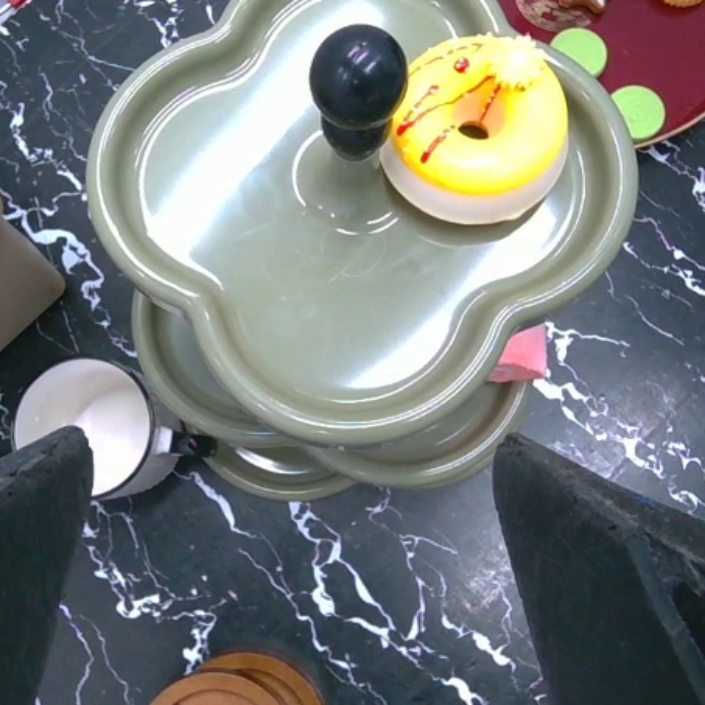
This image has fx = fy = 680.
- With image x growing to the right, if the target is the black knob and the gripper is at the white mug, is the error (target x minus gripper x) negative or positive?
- Positive
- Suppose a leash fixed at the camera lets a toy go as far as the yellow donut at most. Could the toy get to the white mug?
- No
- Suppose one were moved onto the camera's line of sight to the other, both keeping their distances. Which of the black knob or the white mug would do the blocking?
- The black knob
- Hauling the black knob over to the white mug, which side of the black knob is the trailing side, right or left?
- Right
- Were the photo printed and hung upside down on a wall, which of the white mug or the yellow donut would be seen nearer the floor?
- The yellow donut
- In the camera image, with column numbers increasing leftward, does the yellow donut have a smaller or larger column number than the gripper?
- Smaller
